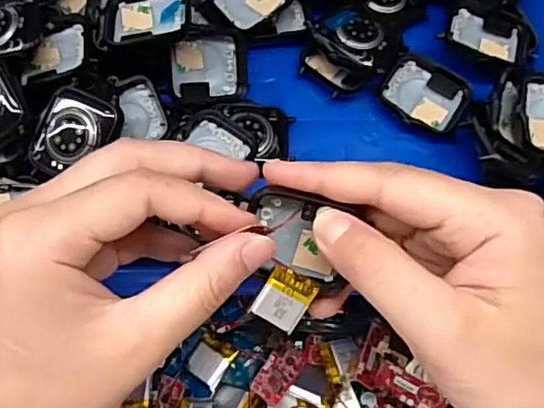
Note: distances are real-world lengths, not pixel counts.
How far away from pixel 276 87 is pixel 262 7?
0.151ft

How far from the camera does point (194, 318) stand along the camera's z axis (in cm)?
18.4

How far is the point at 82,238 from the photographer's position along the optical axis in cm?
16.9

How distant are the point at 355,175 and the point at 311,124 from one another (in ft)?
0.338

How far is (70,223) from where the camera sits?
16.7 centimetres

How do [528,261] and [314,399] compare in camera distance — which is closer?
[528,261]

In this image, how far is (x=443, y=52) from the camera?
0.309m

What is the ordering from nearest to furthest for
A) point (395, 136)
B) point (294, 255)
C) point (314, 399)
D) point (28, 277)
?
point (28, 277) < point (294, 255) < point (314, 399) < point (395, 136)

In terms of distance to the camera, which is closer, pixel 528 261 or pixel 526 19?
pixel 528 261

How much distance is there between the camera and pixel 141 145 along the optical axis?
7.89 inches

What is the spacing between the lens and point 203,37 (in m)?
0.286

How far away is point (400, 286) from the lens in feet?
0.605

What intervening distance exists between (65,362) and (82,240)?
0.038 metres

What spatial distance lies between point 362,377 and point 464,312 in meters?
0.090

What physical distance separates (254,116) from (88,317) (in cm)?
14.3

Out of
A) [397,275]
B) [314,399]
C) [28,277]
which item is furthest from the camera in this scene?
[314,399]

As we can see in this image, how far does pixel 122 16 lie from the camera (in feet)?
0.904

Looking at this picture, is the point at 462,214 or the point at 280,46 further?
the point at 280,46

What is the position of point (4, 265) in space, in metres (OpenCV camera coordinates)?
(-0.079, 0.018, 0.164)

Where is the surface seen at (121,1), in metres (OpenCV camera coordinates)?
(-0.076, -0.102, 0.278)

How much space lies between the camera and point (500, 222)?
0.185 metres

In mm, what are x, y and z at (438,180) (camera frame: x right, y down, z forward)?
(54, -8, 196)

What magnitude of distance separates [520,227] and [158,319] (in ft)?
0.374
